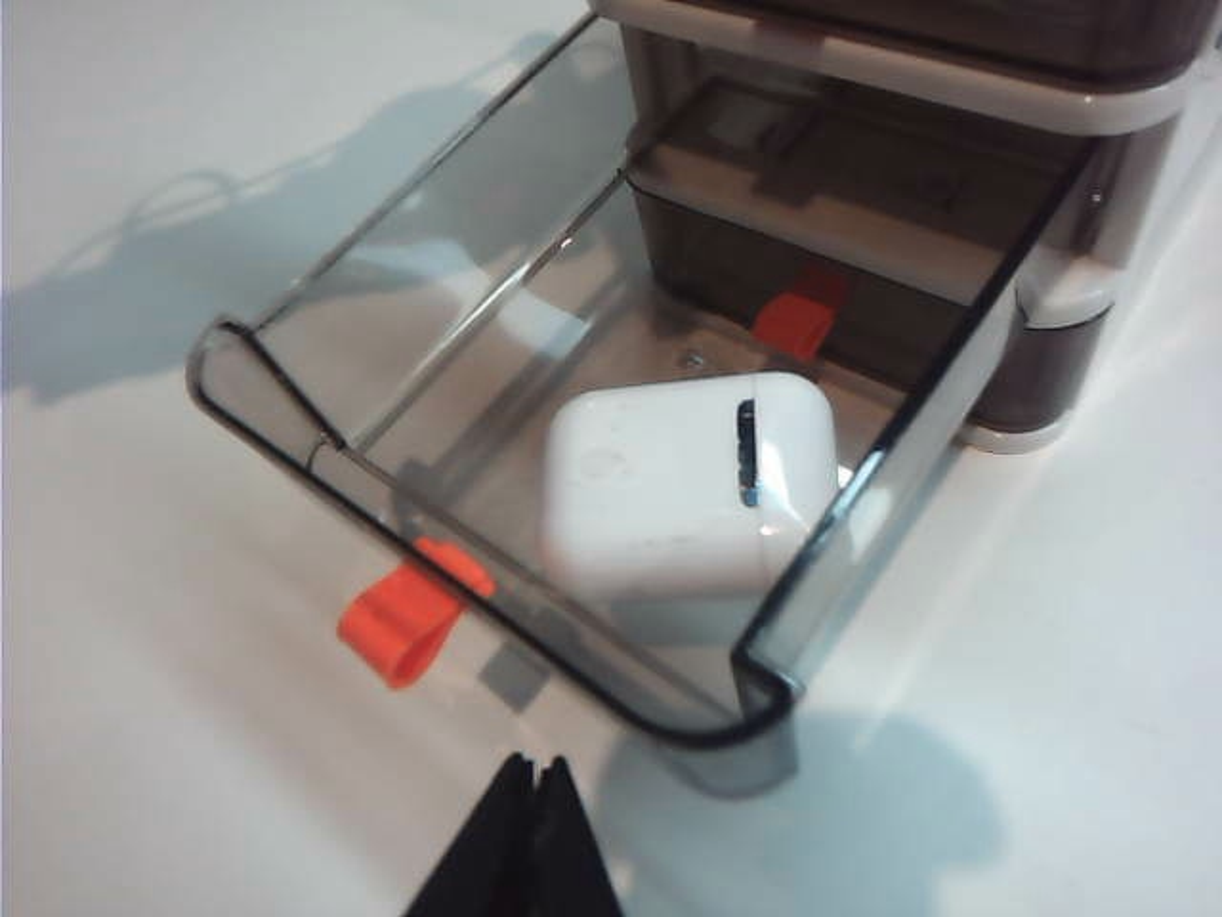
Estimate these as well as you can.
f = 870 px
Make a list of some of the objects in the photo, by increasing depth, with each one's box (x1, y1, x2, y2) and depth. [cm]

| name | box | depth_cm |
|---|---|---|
| white earbud case | [542, 373, 836, 602] | 15.7 |
| transparent drawer organizer | [187, 17, 1092, 791] | 20.1 |

